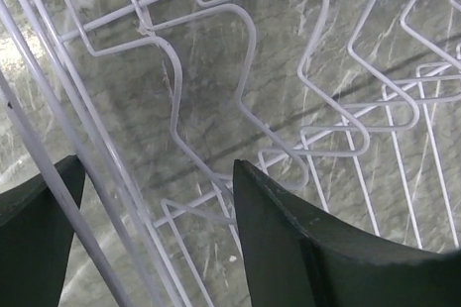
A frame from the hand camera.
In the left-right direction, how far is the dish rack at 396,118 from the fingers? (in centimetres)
right: 16.1 centimetres
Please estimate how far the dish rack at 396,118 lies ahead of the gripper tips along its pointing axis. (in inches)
about 3.7 inches
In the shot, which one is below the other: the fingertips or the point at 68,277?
the point at 68,277
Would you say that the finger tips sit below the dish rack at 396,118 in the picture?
yes
